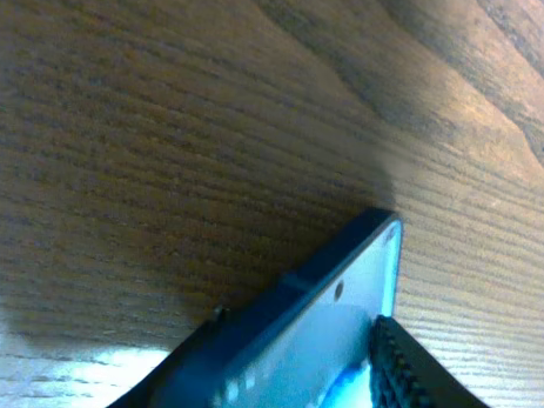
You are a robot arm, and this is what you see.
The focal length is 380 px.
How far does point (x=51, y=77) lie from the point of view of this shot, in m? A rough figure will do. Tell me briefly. In this image, the depth of point (x=51, y=77) is roughly 0.07 m.
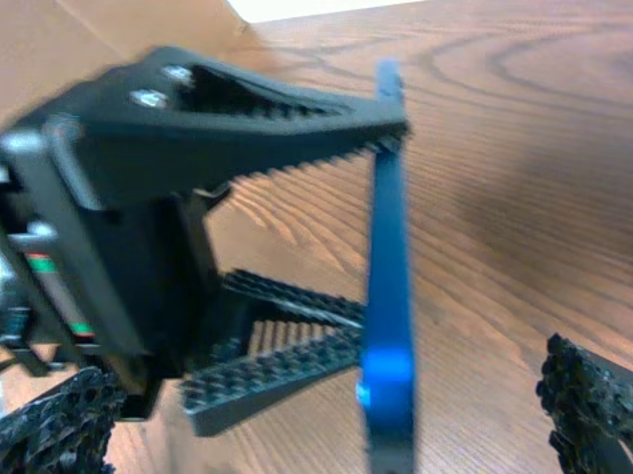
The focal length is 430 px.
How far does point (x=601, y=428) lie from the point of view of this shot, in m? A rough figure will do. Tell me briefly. In this image, the depth of point (x=601, y=428) is roughly 0.08 m.
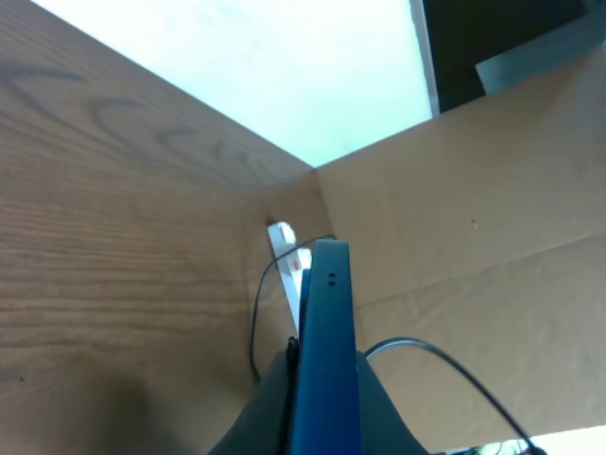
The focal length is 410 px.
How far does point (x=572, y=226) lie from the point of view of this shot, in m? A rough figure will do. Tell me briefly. In this image, the depth of point (x=572, y=226) is roughly 0.89 m.
